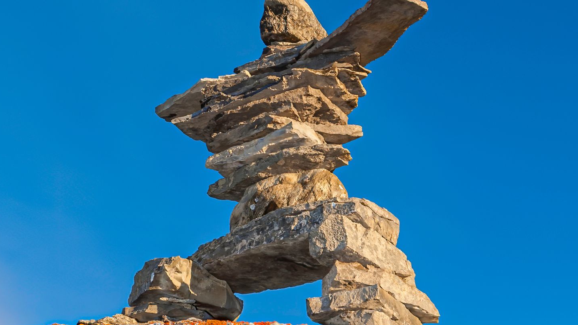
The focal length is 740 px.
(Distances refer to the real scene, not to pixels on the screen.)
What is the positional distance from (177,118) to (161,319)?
481 centimetres

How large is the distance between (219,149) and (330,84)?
2.67 meters

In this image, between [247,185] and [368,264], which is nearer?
[368,264]

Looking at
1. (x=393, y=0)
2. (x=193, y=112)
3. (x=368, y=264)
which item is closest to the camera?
(x=368, y=264)

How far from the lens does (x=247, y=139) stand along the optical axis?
1484 centimetres

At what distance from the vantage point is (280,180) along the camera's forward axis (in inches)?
540

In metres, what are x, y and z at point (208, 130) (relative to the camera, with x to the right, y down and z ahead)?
(-1.71, -0.69, 15.65)

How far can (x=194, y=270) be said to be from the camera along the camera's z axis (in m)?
12.9

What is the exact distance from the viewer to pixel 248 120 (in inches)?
596

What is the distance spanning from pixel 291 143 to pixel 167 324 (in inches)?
198

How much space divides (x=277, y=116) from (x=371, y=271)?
440 cm

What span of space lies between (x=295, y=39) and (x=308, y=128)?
3.38 metres

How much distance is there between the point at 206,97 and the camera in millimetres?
15808

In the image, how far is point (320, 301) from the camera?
35.4 ft

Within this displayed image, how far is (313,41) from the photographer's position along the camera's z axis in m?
15.5

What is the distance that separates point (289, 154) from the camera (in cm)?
1366

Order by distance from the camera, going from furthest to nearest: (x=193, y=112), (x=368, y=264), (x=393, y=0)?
(x=193, y=112), (x=393, y=0), (x=368, y=264)

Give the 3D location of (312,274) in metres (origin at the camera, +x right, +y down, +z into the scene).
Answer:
(0.42, 2.00, 13.21)

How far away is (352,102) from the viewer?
15507 millimetres

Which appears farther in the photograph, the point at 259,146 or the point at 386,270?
the point at 259,146

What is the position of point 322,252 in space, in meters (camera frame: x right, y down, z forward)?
(0.51, 1.41, 11.52)

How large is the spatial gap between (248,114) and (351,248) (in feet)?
15.6

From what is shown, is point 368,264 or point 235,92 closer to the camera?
point 368,264
